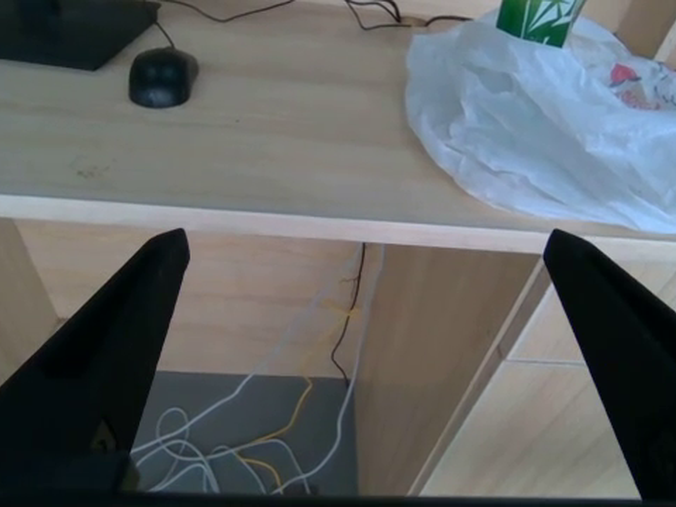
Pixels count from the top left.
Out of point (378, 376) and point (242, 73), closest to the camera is point (242, 73).
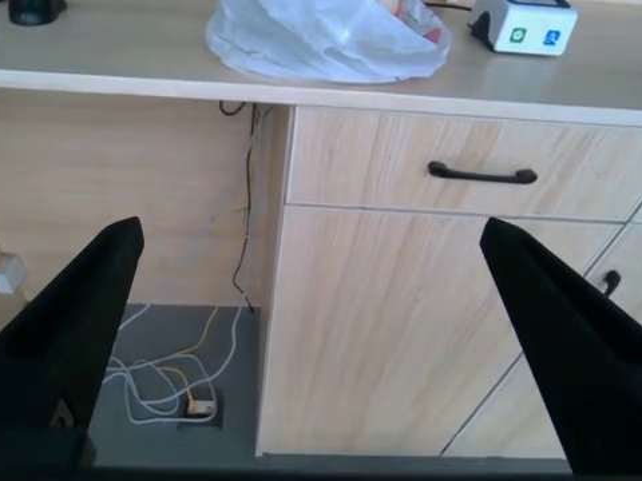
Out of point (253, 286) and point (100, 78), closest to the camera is point (100, 78).
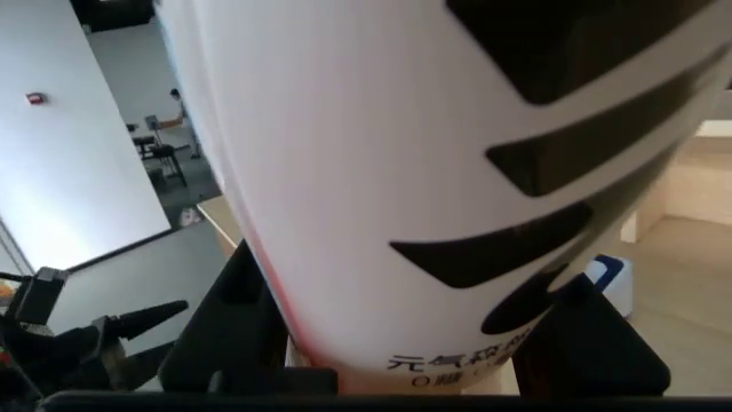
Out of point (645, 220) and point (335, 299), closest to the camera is point (335, 299).
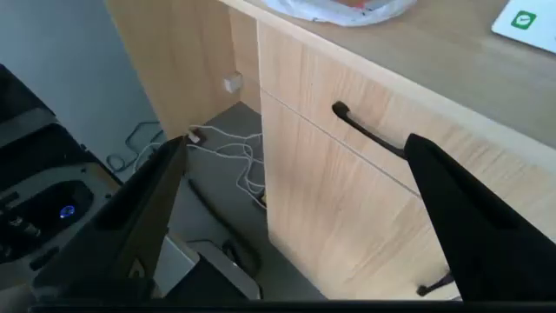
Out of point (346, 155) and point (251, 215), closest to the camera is point (346, 155).
